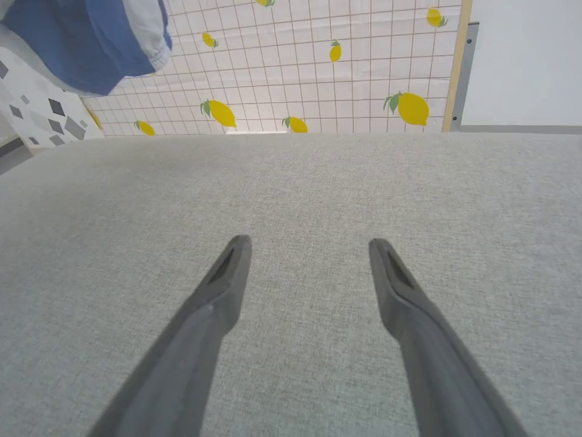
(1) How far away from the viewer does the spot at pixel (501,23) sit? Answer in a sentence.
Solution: From the lens, the spot at pixel (501,23) is about 73.7 centimeters away.
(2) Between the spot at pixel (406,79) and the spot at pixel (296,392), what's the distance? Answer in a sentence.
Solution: The distance from the spot at pixel (406,79) to the spot at pixel (296,392) is 78.4 centimeters.
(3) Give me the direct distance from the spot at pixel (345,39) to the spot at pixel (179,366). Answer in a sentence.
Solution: The spot at pixel (179,366) lies at a distance from the spot at pixel (345,39) of about 82.4 centimeters.
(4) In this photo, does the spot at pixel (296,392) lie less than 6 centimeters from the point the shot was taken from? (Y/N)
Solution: N
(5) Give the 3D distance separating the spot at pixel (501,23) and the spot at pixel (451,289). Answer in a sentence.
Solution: Measured point to point, the spot at pixel (501,23) and the spot at pixel (451,289) are 90.2 centimeters apart.
